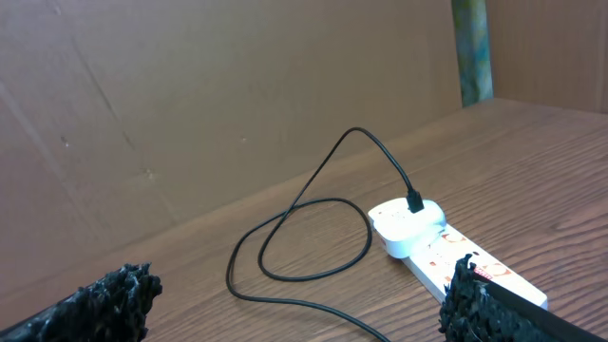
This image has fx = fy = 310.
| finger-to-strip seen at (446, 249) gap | 0.257m |
